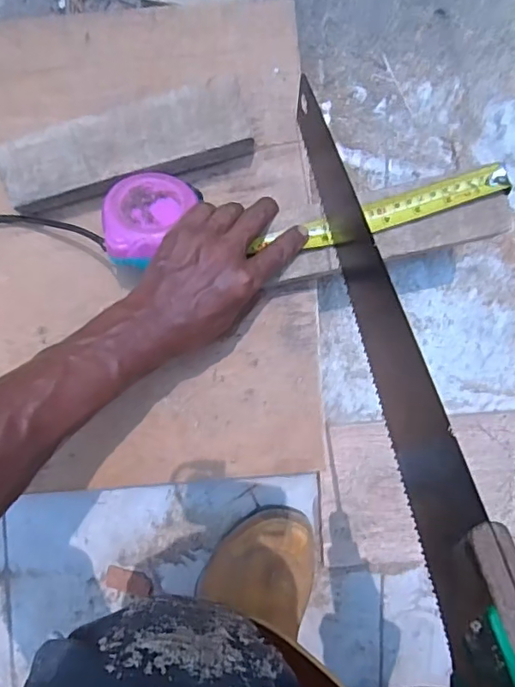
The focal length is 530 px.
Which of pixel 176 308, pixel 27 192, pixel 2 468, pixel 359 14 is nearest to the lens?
pixel 2 468

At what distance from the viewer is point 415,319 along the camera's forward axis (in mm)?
548

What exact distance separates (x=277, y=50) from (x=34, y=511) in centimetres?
49.9

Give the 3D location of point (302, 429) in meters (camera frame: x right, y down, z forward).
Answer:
(0.041, 0.080, 0.482)

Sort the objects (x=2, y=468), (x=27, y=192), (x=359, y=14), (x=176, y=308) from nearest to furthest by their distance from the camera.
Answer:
(x=2, y=468) < (x=176, y=308) < (x=27, y=192) < (x=359, y=14)

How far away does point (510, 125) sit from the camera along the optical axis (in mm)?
547

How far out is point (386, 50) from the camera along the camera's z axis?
54.1cm

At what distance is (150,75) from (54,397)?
0.303 meters

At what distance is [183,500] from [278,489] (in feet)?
0.329

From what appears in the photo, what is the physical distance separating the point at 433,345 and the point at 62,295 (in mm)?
362

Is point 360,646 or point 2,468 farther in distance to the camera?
point 360,646

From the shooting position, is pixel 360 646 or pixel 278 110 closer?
pixel 278 110

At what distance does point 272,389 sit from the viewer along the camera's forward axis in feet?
1.583

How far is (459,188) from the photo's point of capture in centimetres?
43.8

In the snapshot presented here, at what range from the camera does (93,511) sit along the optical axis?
548 millimetres

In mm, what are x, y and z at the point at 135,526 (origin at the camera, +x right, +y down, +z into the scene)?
(-130, 197, 553)

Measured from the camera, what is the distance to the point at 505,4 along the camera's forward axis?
540mm

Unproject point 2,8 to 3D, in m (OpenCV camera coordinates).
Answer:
(-0.242, -0.314, 0.528)

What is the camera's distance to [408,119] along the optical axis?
21.48 inches

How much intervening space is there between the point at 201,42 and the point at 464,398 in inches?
16.14

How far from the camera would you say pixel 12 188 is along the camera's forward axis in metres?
0.434

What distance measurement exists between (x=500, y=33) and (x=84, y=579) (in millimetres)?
691
